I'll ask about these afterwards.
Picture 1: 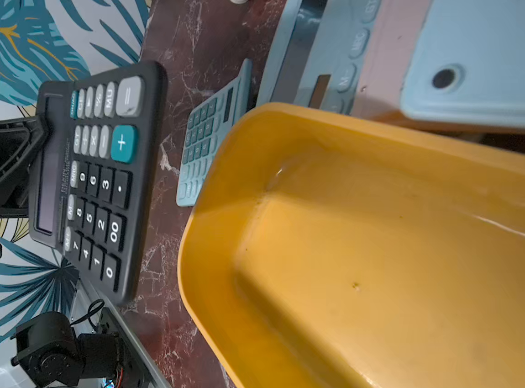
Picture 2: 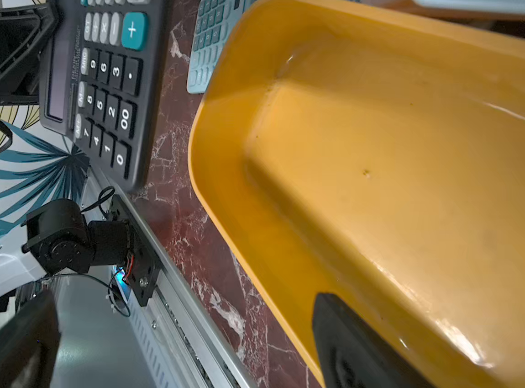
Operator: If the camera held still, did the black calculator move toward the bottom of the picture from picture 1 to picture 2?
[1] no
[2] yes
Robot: 1
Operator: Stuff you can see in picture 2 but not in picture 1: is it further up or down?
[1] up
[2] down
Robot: 2
